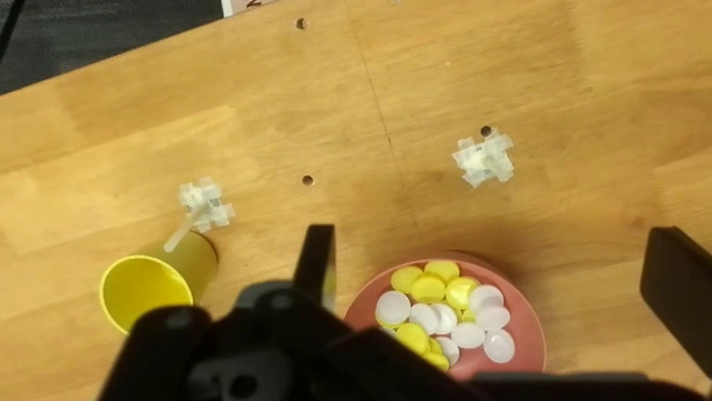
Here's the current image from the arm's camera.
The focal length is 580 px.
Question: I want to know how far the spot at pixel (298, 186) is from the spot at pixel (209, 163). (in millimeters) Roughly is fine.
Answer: Around 82 millimetres.

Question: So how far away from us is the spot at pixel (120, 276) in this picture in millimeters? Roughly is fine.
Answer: Around 489 millimetres.

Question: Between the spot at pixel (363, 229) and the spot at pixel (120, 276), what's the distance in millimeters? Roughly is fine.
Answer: Around 206 millimetres.

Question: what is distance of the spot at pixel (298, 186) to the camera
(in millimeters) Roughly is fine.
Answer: Around 515 millimetres.

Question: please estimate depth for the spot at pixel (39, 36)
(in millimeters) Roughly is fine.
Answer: Around 1292 millimetres.

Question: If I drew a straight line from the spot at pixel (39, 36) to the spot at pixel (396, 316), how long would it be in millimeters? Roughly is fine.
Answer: Around 1156 millimetres.

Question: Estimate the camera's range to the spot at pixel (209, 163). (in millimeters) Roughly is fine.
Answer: Around 520 millimetres.

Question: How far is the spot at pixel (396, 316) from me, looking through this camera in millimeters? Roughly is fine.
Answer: Around 529 millimetres.

